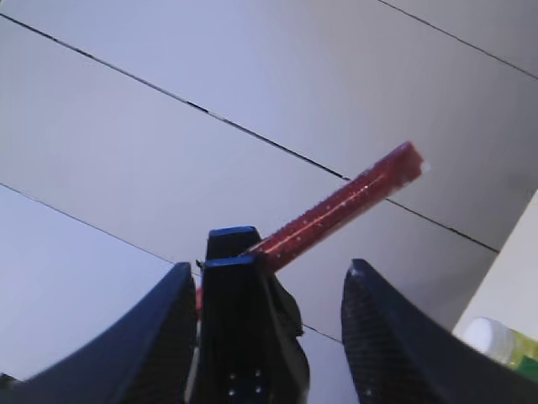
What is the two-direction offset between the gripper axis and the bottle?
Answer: Correction is 0.181 m right and 0.165 m down.
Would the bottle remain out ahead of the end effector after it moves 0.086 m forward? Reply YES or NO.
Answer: YES
